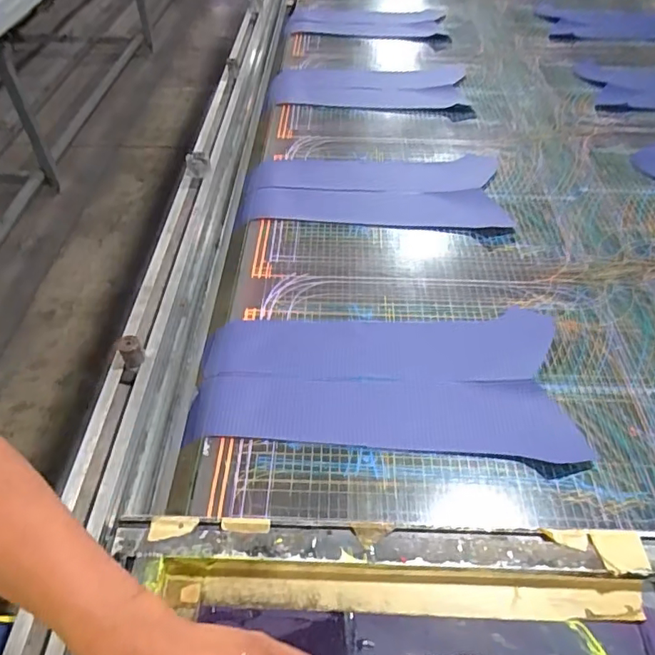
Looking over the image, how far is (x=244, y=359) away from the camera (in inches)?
26.20

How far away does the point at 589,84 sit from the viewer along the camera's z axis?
3.830 feet

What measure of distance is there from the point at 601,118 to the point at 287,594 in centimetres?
109.7

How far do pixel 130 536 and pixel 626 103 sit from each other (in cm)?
124.1

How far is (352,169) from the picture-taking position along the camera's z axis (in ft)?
3.113

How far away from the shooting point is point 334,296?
2.377ft

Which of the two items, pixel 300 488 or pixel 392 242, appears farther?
pixel 392 242

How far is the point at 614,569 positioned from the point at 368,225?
57.0 centimetres

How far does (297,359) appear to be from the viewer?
0.650 m

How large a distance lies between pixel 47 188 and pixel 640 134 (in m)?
2.252

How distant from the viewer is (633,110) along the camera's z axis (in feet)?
3.587

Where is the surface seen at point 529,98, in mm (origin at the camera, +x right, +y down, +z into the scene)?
(450, -512, 1143)

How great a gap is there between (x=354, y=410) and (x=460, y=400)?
0.415 feet

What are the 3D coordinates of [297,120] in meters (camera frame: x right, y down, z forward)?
(-0.064, -0.446, 1.101)

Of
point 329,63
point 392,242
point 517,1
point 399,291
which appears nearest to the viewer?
point 399,291

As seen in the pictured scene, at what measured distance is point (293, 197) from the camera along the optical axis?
893 millimetres

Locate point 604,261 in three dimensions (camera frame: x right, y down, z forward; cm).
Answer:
(42.1, -10.0, 77.9)

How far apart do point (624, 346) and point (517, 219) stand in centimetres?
28.0

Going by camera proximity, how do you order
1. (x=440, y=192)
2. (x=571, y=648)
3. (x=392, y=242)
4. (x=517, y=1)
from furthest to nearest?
(x=517, y=1), (x=440, y=192), (x=392, y=242), (x=571, y=648)

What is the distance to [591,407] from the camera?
60.7 cm

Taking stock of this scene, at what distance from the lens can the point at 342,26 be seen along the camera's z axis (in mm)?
1469

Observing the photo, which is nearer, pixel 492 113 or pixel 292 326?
pixel 292 326

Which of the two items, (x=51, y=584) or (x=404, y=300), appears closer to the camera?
(x=51, y=584)
